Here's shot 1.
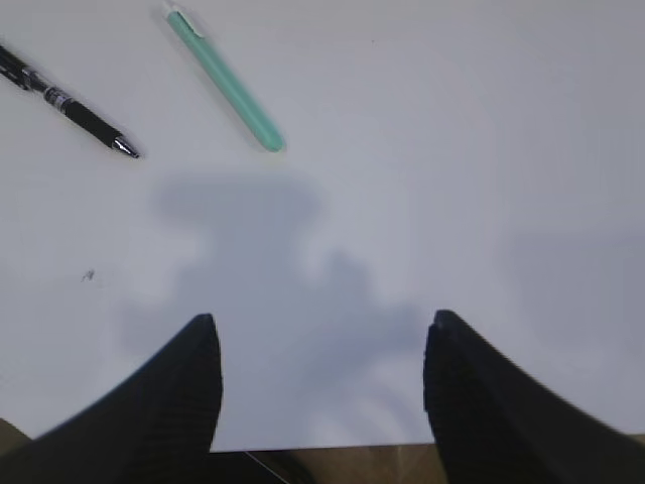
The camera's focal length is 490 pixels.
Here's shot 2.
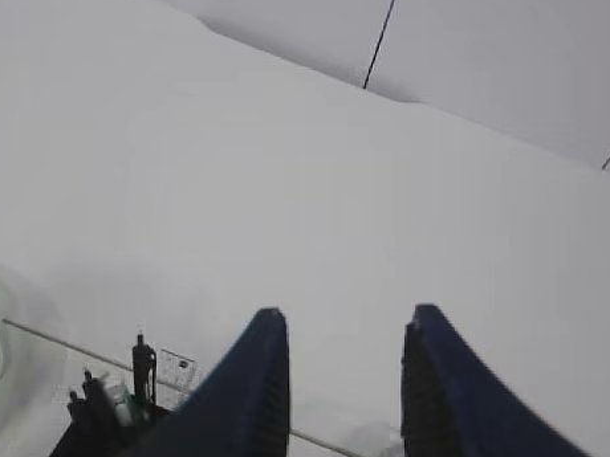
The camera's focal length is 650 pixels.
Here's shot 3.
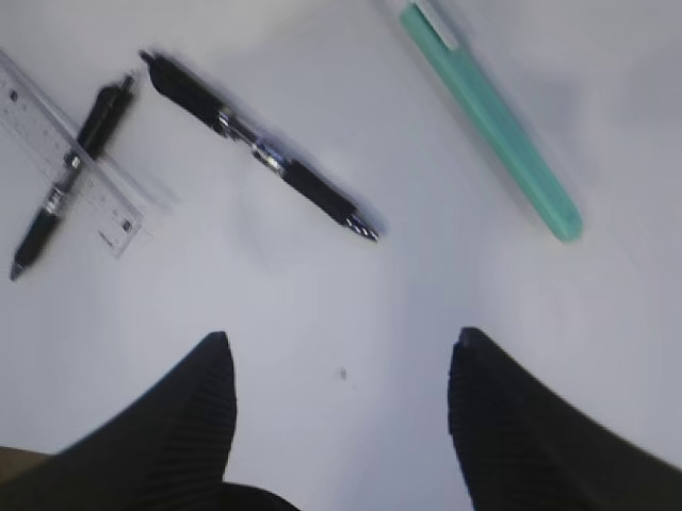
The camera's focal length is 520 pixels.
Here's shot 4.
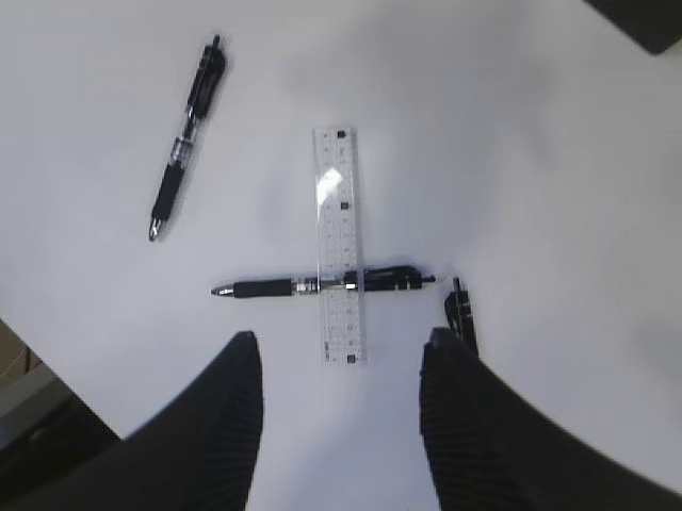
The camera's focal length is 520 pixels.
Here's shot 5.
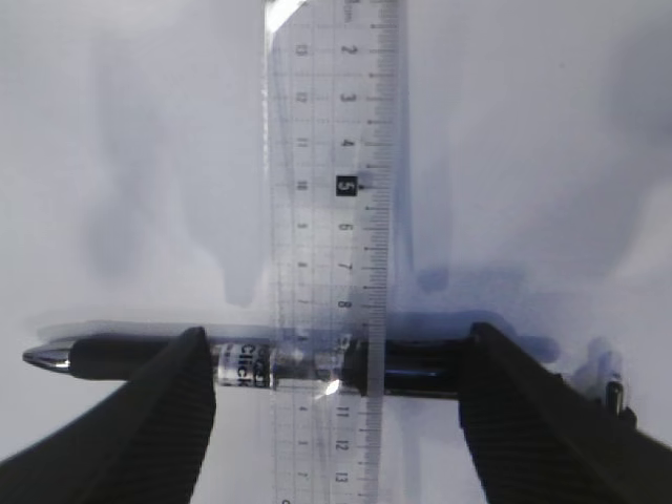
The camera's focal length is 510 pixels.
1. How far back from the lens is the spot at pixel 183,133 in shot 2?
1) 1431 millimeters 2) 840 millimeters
2
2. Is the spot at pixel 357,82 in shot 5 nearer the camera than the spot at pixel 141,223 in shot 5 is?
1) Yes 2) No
1
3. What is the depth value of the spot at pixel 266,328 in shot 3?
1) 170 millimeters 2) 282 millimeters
2
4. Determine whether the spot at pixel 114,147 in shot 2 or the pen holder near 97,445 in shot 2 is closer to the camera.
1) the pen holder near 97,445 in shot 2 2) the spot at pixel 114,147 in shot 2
1
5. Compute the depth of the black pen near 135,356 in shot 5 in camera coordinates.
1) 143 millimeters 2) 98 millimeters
1
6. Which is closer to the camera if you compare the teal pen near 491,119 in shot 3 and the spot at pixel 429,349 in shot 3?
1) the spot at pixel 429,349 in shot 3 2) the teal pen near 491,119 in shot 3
2
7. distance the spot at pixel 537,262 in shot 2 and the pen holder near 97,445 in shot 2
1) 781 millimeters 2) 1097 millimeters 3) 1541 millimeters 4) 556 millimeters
4
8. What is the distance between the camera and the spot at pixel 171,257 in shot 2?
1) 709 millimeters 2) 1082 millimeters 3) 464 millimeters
1
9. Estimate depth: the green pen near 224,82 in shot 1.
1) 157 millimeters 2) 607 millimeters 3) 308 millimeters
3
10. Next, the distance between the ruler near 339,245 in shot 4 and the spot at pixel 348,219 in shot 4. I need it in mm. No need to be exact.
18 millimeters
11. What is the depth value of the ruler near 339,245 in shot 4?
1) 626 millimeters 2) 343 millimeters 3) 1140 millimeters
2
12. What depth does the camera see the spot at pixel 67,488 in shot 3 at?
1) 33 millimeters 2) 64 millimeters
2
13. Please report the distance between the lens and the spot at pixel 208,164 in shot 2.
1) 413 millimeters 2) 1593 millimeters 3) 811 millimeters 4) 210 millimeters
3
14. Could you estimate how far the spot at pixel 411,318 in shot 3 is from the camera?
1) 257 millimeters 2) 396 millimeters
1
